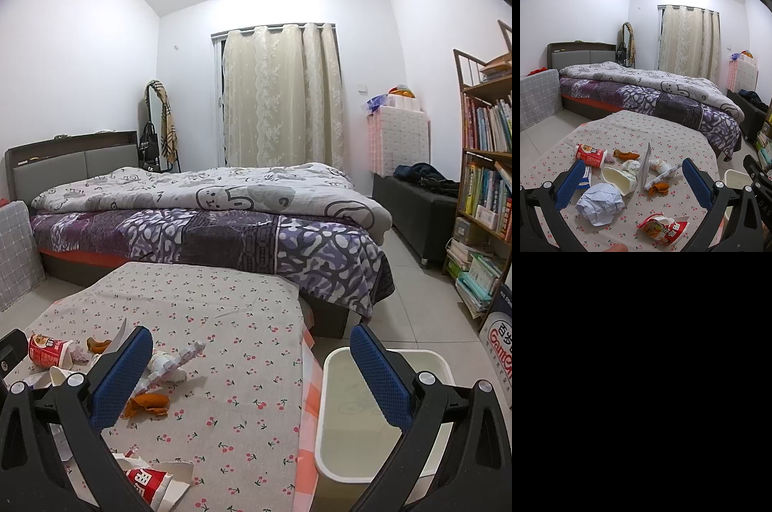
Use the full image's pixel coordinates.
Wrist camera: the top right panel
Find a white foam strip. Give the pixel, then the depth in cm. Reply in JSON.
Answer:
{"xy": [661, 175], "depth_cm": 30.8}

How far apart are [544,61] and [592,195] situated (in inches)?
73.25

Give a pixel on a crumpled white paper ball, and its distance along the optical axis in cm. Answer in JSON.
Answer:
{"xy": [600, 202], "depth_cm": 19.0}

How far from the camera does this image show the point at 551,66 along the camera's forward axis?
1087 millimetres

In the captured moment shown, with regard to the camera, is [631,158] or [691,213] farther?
[631,158]

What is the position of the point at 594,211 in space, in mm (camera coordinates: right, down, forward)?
(-97, 172, 177)

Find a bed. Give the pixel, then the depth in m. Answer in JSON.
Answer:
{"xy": [654, 93], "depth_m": 0.750}

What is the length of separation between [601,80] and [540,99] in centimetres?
72.2

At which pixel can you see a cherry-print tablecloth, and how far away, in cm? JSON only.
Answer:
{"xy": [654, 135], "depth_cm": 49.6}

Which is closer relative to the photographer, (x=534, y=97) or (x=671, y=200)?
(x=671, y=200)

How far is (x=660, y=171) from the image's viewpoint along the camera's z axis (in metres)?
0.33

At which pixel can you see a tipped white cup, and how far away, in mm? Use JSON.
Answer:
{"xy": [618, 179], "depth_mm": 242}

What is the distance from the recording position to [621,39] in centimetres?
218.5

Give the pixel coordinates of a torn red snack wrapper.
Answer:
(663,229)

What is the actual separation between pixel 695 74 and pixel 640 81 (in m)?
1.95

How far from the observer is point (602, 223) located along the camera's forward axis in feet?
0.61

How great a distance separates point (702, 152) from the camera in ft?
1.45

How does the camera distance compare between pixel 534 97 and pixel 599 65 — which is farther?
pixel 599 65

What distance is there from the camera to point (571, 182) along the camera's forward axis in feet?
0.24

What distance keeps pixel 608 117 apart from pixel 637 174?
0.40 meters

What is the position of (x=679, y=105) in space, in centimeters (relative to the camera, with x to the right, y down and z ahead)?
(18.6, -11.6, 64.7)

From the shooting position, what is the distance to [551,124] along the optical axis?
0.93m

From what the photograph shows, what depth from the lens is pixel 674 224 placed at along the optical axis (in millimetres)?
170
